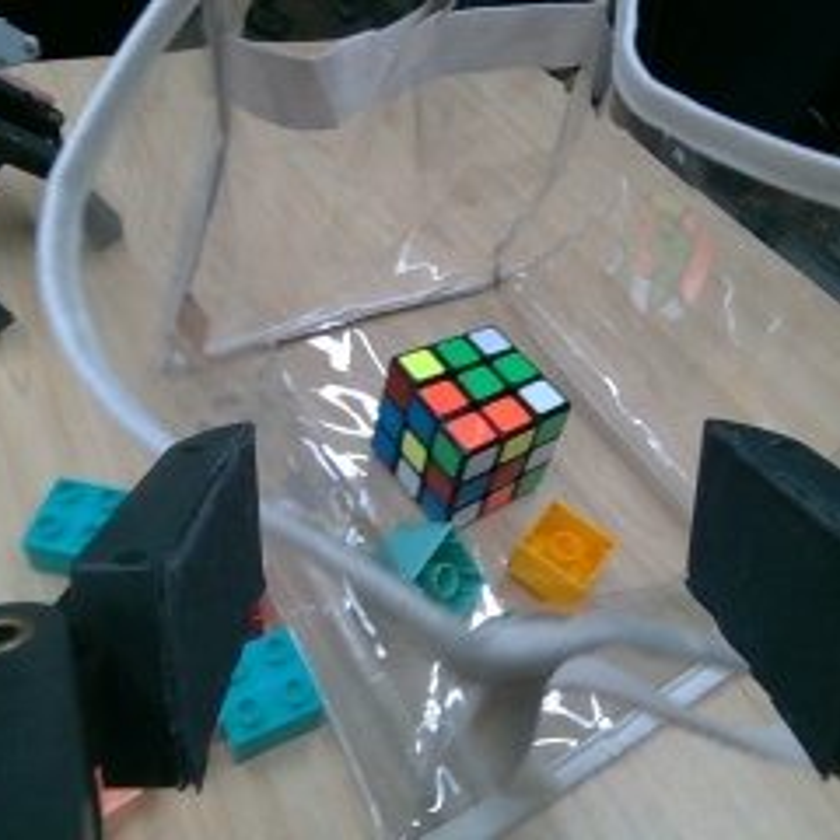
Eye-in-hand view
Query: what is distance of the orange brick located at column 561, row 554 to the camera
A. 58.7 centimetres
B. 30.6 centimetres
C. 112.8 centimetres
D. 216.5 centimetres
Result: B
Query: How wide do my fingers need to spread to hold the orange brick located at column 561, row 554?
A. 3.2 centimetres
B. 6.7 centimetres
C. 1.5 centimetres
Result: A
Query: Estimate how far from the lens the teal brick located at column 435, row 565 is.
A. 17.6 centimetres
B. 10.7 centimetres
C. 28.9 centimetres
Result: C
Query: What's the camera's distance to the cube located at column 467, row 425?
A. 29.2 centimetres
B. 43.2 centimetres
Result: A
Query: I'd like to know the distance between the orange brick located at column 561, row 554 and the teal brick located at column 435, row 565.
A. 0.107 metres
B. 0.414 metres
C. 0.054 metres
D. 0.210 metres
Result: C
